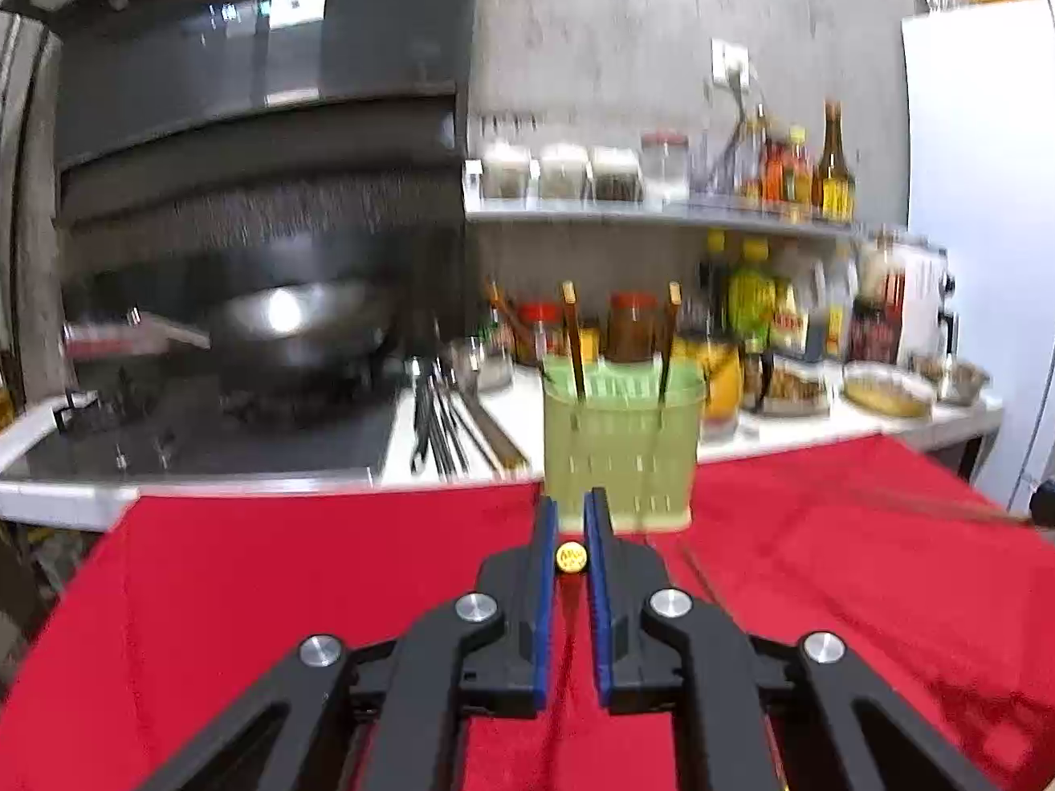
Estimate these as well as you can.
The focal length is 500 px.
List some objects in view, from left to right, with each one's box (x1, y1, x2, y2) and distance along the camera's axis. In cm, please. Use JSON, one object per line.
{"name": "metal bowl", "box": [447, 336, 513, 393], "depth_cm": 76.1}
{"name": "glass jar", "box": [481, 141, 532, 200], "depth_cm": 70.6}
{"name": "glass jar", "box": [516, 301, 565, 366], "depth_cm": 83.8}
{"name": "glass jar", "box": [539, 144, 589, 201], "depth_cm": 72.4}
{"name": "green plastic basket", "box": [544, 358, 706, 532], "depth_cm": 40.5}
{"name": "glass jar", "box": [591, 148, 642, 203], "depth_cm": 74.8}
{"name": "glass jar", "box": [605, 292, 658, 364], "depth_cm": 86.7}
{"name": "glass jar", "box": [640, 131, 690, 203], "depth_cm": 75.4}
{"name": "glass bottle", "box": [735, 104, 767, 206], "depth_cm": 79.6}
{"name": "glass bottle", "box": [785, 125, 813, 216], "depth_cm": 80.6}
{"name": "glass bottle", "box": [812, 101, 855, 222], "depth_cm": 81.1}
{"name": "metal bowl", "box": [910, 355, 990, 407], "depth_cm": 71.2}

